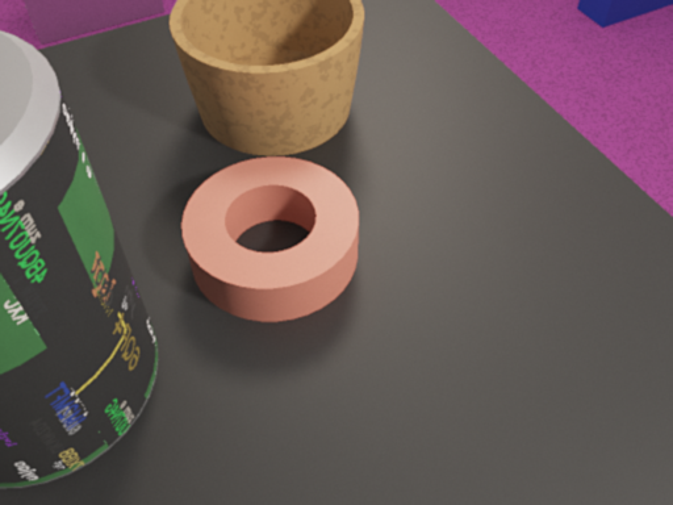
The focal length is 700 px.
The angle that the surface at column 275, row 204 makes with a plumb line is 0°.
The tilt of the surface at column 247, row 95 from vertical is 5°.
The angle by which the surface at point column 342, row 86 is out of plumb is 7°.
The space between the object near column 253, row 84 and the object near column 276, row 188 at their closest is 1.9 centimetres.
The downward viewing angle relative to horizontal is 51°.
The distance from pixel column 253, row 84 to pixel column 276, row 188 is 4.0 centimetres.
